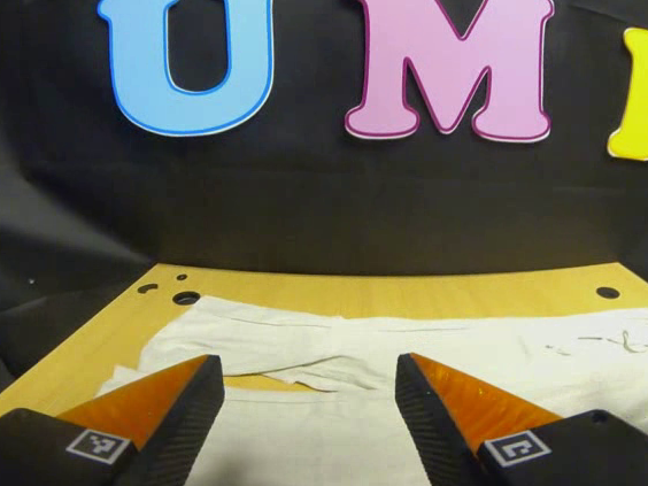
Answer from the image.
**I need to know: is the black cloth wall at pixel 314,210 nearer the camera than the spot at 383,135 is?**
no

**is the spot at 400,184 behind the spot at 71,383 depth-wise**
yes

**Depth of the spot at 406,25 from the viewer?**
approx. 42.8 cm

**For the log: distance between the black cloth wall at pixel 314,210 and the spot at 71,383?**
approx. 50.2 cm

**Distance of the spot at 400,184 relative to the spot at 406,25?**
approx. 28.2 cm

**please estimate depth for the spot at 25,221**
approx. 60.9 cm

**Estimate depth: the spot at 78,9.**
approx. 41.0 cm

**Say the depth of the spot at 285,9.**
approx. 42.6 cm

